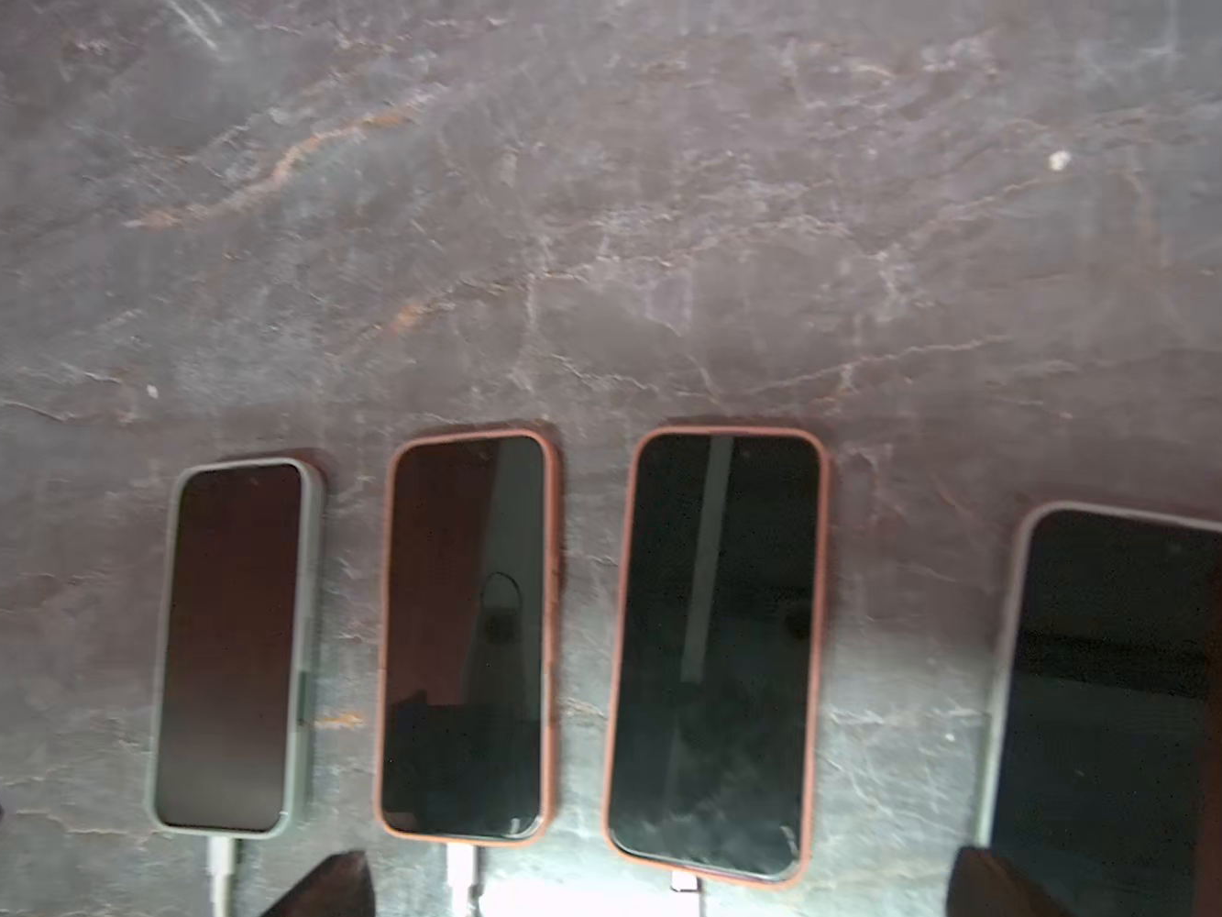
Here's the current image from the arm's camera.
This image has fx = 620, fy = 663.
true width of the phone at (726, 505) - 7.5 cm
